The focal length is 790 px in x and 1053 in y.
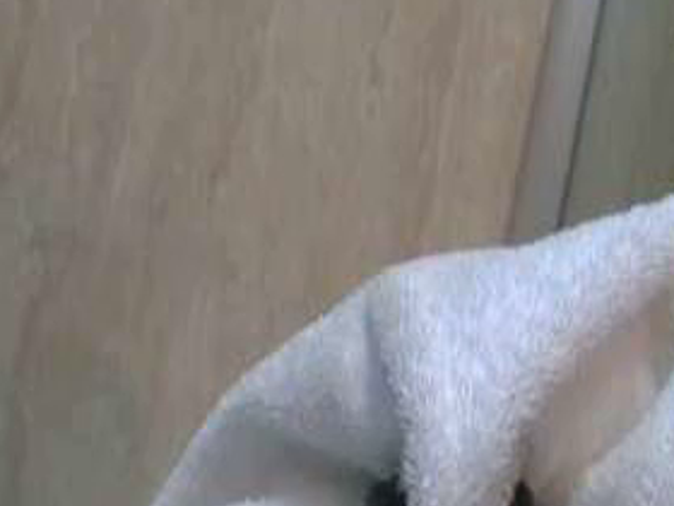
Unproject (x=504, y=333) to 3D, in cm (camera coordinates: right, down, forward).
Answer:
(4.2, 1.5, 19.1)

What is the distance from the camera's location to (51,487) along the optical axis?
65.1cm

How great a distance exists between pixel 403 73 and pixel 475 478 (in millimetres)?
549

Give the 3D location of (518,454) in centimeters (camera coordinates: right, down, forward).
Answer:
(4.4, 3.6, 18.4)

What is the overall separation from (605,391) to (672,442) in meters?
0.019

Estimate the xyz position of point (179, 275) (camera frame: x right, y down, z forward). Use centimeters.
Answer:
(-12.9, 1.4, 66.5)

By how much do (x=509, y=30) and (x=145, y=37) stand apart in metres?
0.326

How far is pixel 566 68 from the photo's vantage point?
0.715 meters

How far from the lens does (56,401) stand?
2.134ft

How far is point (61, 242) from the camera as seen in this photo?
650mm

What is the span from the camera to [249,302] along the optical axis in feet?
2.212

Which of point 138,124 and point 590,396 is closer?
point 590,396

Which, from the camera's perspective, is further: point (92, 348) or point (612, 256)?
point (92, 348)

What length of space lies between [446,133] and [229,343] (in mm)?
239

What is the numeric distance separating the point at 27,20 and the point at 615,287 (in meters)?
0.572

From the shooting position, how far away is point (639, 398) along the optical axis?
0.631ft

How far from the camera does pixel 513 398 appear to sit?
185mm

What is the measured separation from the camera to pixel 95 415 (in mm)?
655

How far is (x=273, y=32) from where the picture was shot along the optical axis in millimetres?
682

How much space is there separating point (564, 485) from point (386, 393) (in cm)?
4.8

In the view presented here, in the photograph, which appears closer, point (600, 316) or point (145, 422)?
point (600, 316)
